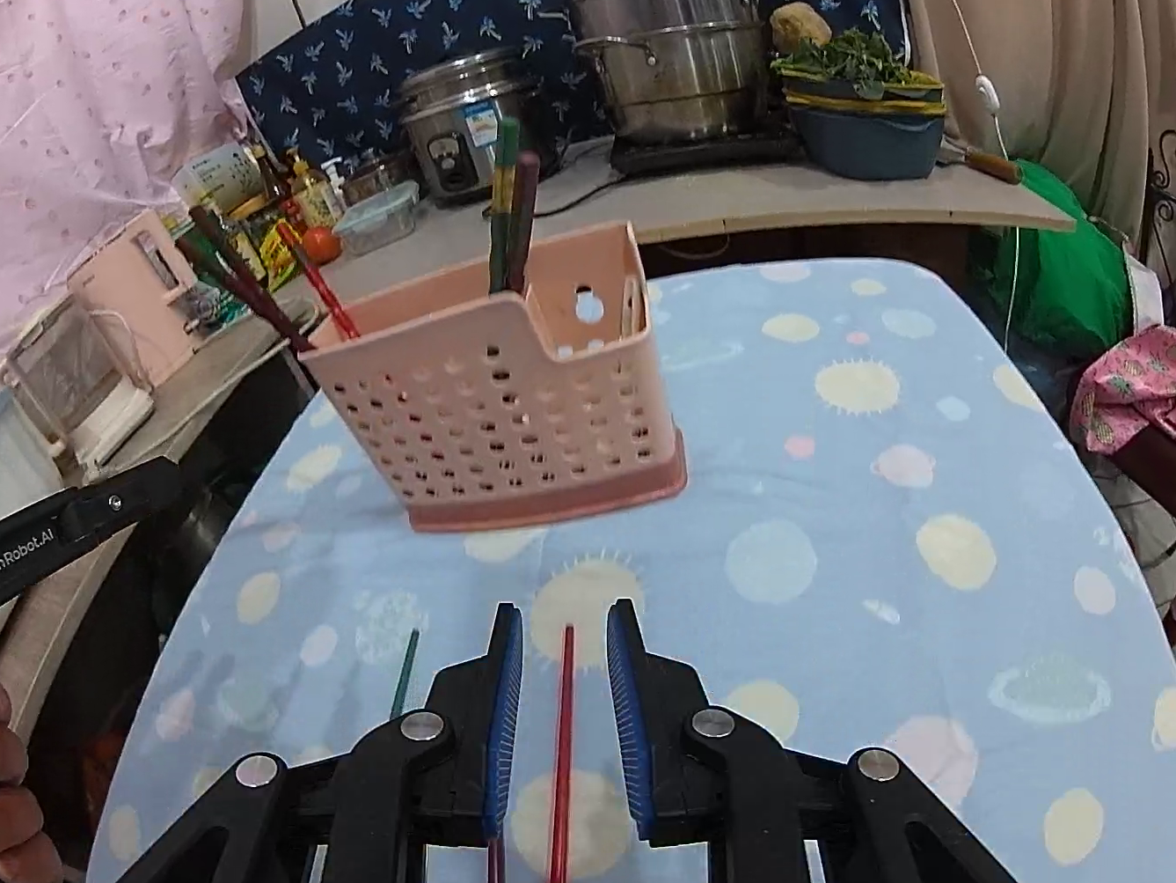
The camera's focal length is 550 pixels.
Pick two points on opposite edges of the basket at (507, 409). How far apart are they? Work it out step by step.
Real size ≈ 15.9 cm
Edge pixels: (460, 265), (523, 525)
Size in the image = √((523 − 460)² + (525 − 265)²) = 268 px
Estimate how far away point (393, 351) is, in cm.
25.2
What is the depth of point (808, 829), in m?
0.064
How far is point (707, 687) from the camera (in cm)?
22.8
